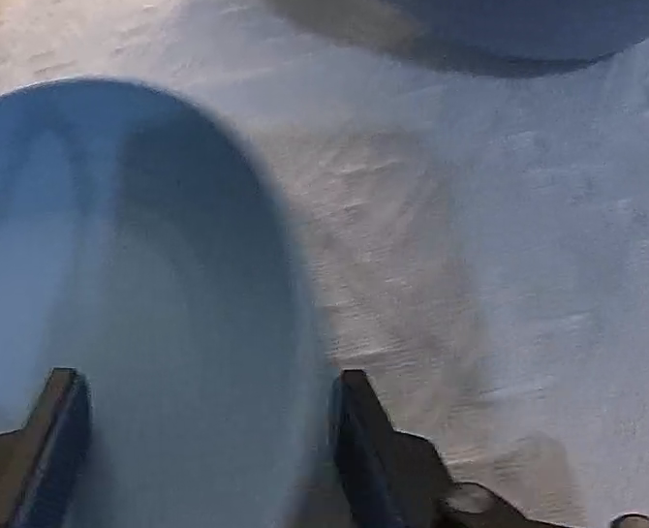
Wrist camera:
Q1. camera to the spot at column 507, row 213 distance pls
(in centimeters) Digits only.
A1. 15.0

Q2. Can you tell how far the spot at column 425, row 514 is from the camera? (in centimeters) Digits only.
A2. 8.0

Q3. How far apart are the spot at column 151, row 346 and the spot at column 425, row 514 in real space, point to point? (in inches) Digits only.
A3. 3.0

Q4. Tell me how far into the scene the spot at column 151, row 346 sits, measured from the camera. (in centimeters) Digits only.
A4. 13.2

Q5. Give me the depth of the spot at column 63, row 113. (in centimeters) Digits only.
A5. 15.7

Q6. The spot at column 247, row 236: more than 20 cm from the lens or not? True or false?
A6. False.

